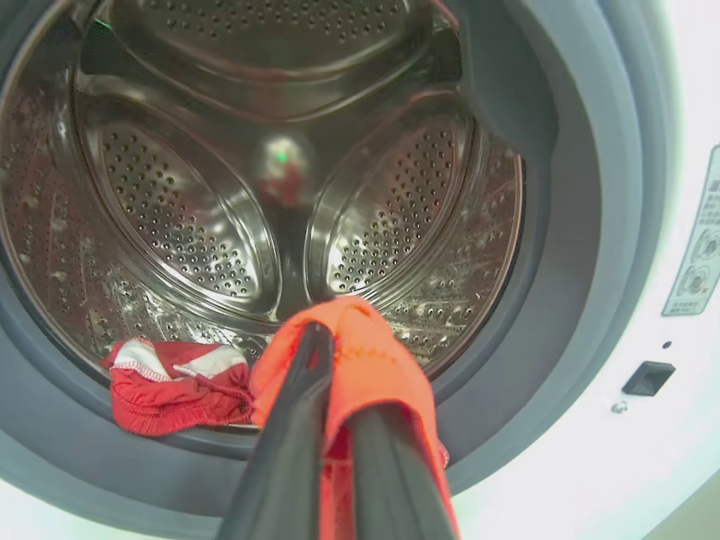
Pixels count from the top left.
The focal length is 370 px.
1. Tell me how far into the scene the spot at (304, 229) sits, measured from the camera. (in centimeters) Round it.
About 51 centimeters from the camera.
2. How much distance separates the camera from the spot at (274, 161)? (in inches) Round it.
The spot at (274, 161) sits about 19 inches away.
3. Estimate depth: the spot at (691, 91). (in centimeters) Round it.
Approximately 14 centimeters.
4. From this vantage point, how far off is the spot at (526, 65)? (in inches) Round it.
Roughly 5 inches from the viewpoint.
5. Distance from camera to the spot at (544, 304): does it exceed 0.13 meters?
Yep
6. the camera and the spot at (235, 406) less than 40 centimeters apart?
Yep
